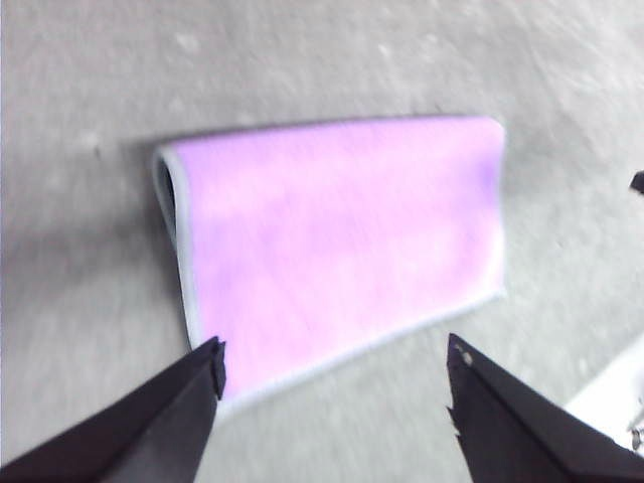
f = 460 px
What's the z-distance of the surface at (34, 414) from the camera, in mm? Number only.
175
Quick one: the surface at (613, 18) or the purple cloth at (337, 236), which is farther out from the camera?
surface at (613, 18)
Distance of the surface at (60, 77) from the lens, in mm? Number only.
189
